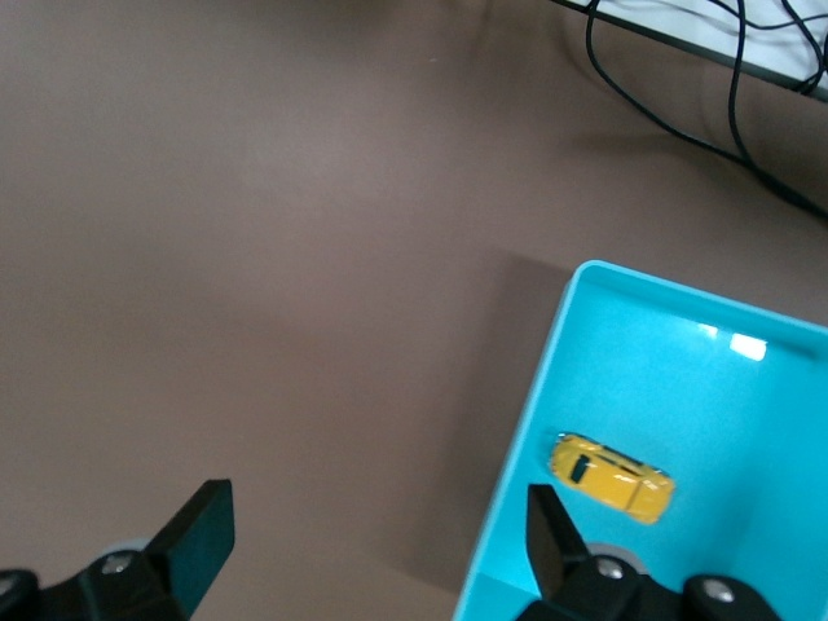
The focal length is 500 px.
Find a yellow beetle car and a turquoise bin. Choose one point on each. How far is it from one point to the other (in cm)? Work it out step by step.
Yellow beetle car: at (625, 484), depth ≈ 42.7 cm
Turquoise bin: at (703, 384), depth ≈ 44.1 cm
Gap in the image plane ≈ 11.2 cm
Depth gap = 44.1 − 42.7 = 1.4 cm
Distance = √(gap in the image plane² + depth gap²) = √(11.2² + 1.4²) = 11.3 cm
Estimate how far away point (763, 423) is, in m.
0.43
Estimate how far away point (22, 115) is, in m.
0.53
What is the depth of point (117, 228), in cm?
52.0
